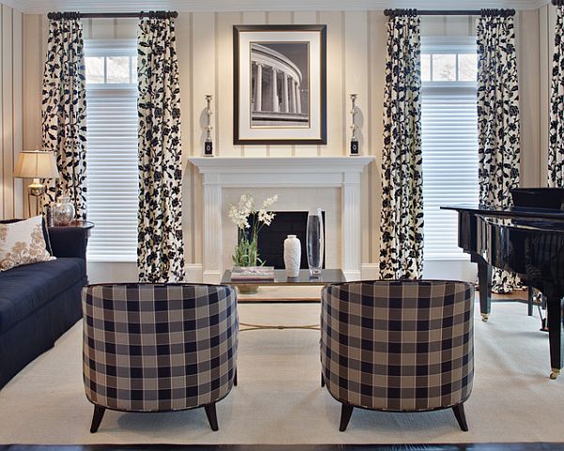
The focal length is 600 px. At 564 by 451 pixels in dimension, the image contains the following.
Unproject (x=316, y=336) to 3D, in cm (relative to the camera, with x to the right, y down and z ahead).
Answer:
(26, 84, 454)

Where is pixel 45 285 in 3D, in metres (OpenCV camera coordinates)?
(-1.65, 0.42, 4.18)

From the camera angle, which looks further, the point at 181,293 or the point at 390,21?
the point at 390,21

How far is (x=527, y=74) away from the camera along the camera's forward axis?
21.0ft

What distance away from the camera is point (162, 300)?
8.79 feet

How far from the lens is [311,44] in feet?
21.0

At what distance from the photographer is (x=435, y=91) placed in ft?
21.3

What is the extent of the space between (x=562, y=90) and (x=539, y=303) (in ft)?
6.90

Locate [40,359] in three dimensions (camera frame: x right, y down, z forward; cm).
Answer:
(-162, 90, 403)

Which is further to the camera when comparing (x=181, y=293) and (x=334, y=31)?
(x=334, y=31)

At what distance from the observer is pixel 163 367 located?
8.95 feet

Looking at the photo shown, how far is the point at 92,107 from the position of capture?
6.54 meters

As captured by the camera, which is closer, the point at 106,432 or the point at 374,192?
the point at 106,432

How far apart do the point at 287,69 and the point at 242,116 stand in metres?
0.69

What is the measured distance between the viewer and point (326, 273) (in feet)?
15.1

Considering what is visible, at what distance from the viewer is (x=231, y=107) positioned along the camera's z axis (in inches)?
253

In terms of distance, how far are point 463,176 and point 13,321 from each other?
15.8 feet

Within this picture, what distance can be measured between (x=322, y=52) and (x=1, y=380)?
4499 mm

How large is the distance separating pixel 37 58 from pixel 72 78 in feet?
1.67

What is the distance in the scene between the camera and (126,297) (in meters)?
2.68

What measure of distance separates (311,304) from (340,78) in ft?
8.09
